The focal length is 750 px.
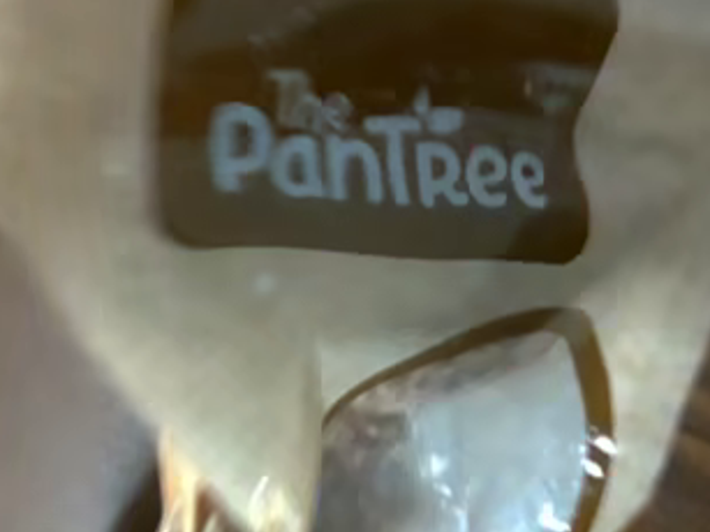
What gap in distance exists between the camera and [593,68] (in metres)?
0.125

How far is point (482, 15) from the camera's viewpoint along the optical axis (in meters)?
0.116

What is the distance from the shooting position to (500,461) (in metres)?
0.141

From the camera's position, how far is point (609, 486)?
0.501 feet

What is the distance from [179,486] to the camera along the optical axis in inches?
5.72

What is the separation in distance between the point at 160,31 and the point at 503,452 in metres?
0.093

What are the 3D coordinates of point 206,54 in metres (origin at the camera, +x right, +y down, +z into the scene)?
(-0.020, -0.029, 0.104)

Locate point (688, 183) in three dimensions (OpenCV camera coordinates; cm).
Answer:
(6.2, -1.5, 14.3)

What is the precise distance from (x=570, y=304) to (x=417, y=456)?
0.037 metres

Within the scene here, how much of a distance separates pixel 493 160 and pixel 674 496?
0.288ft

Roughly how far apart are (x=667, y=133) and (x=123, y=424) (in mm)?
122

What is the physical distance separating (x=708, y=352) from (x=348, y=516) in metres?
0.079

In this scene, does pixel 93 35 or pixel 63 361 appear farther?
pixel 63 361

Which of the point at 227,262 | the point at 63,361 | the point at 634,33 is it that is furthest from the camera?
the point at 63,361

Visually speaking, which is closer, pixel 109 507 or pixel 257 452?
pixel 257 452

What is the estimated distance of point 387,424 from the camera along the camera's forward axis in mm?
120

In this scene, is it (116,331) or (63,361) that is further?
(63,361)

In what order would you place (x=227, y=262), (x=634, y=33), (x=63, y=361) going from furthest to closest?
(x=63, y=361) → (x=634, y=33) → (x=227, y=262)

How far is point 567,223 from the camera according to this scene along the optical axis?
0.120 metres

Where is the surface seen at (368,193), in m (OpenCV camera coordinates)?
(0.002, -0.010, 0.107)

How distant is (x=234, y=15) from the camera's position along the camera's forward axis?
0.106m

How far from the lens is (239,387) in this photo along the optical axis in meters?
0.103
